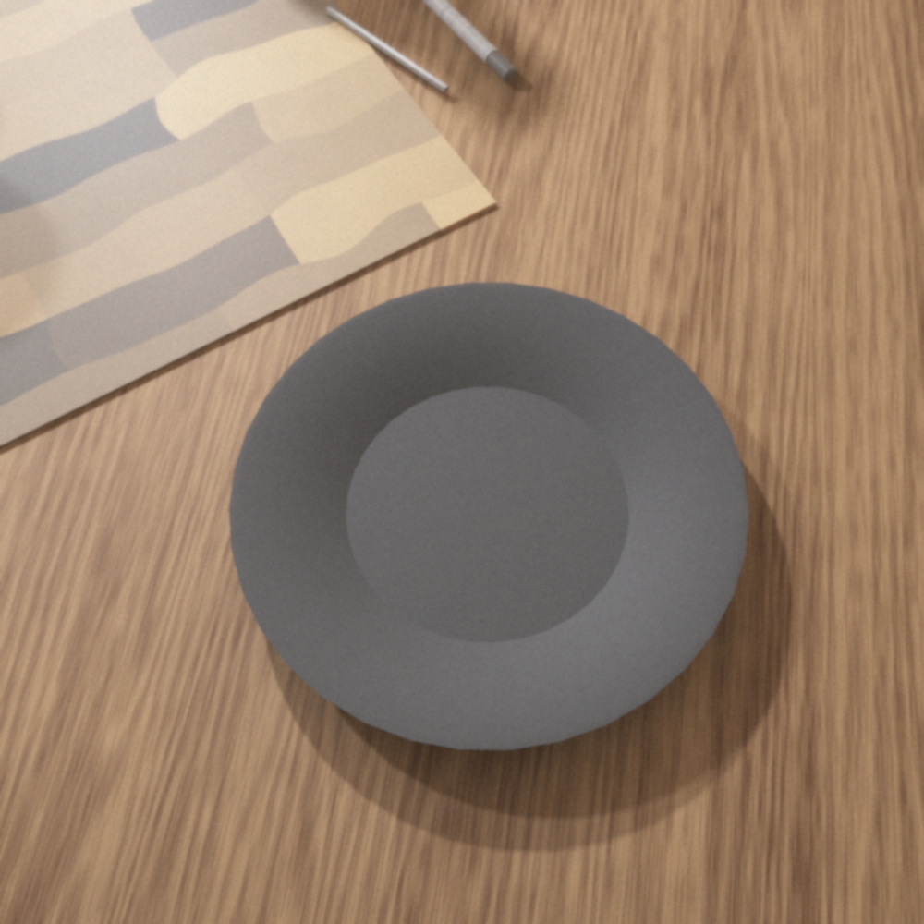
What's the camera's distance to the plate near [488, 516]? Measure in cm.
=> 36.3 cm.
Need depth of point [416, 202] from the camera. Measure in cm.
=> 42.8 cm.
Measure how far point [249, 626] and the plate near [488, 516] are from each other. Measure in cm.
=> 8.5 cm.
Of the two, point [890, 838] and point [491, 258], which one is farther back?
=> Point [491, 258].
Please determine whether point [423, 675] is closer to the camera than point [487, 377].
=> Yes.
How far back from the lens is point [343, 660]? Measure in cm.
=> 33.1 cm.
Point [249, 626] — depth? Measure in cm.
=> 35.2 cm.
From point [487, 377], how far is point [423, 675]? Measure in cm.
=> 11.1 cm.
